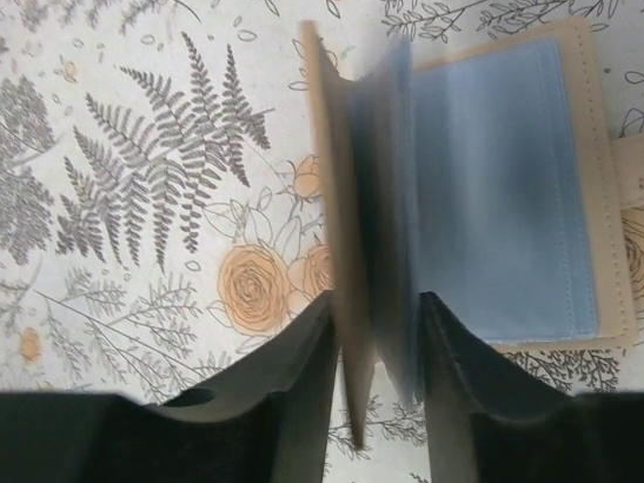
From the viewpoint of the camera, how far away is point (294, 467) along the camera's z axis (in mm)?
73

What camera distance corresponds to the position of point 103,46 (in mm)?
267

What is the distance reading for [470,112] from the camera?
0.169 m

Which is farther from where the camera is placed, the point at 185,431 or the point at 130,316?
the point at 130,316

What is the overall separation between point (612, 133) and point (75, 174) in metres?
0.260

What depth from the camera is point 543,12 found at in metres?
0.154

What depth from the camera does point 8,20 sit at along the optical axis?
0.306m

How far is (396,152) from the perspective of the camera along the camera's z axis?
0.129m

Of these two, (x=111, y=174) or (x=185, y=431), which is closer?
(x=185, y=431)

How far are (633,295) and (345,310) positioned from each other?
0.095 m

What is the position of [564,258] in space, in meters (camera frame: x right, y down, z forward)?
(0.079, 0.006, 0.156)

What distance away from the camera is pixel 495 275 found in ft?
0.555

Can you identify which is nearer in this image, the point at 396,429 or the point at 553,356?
the point at 553,356

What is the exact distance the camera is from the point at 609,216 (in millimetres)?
148

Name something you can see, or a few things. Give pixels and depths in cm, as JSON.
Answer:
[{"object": "tan card holder", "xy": [497, 185], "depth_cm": 16.6}]

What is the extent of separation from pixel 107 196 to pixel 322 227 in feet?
0.423

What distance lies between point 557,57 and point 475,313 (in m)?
0.090

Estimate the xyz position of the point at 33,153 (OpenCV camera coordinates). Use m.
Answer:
(-0.160, -0.049, 0.304)
